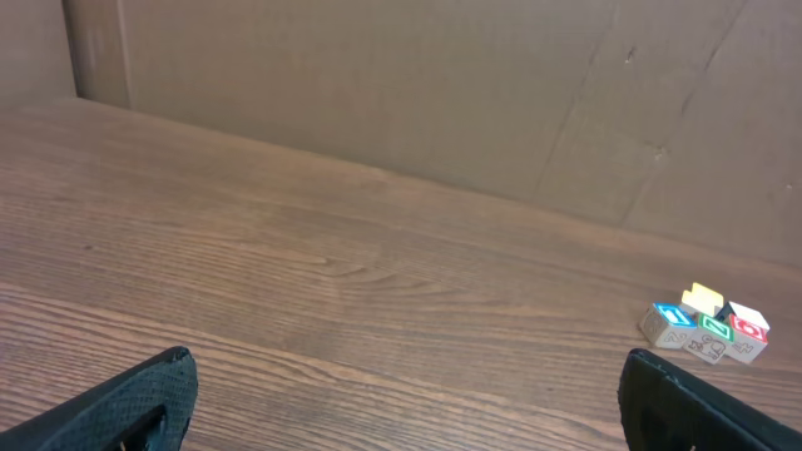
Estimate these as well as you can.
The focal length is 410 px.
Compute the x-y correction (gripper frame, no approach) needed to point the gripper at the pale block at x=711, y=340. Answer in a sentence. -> It's 292 mm to the right and 192 mm down.
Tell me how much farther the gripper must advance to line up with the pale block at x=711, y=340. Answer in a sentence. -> It's 225 mm.
